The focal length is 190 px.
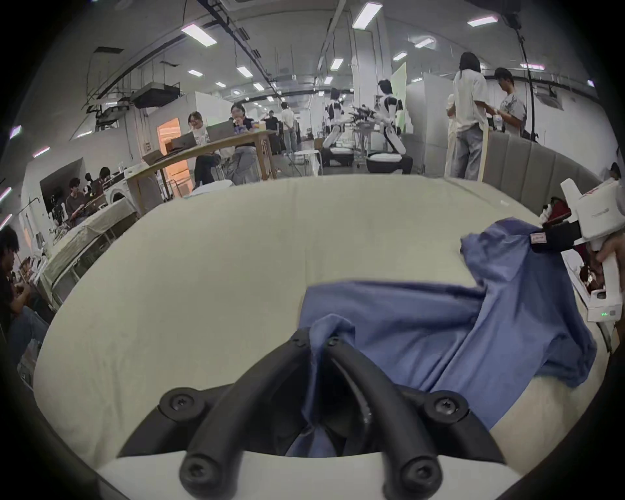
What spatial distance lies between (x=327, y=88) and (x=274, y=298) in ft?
27.70

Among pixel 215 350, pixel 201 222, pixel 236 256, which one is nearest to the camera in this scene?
pixel 215 350

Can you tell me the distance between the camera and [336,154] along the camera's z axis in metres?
3.08

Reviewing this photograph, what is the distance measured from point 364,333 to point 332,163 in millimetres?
3513

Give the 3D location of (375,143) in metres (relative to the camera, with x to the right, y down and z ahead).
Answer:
(1.253, -2.143, 3.176)

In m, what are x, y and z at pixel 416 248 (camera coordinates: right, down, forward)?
(0.202, -0.004, 0.325)

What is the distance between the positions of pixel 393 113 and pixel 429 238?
264.2cm

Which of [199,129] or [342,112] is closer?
[199,129]

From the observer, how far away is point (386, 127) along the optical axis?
2212mm

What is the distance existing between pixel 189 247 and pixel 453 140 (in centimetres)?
220.0

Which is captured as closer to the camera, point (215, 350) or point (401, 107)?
point (215, 350)

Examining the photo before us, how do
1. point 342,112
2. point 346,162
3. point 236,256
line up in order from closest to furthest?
point 236,256 < point 342,112 < point 346,162

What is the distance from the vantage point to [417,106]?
7.053ft

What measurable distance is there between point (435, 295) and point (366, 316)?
0.333 feet

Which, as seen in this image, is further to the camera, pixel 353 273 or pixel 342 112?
pixel 342 112

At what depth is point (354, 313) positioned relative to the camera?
18.4 cm

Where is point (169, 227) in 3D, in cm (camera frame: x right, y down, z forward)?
(-50.7, -8.2, 52.3)

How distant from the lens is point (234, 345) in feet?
0.64

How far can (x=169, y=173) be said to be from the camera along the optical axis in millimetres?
5313

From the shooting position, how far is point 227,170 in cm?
206.7

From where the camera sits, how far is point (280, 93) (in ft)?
18.61

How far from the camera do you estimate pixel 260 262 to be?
325mm

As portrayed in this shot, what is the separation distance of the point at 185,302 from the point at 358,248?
1.058 ft
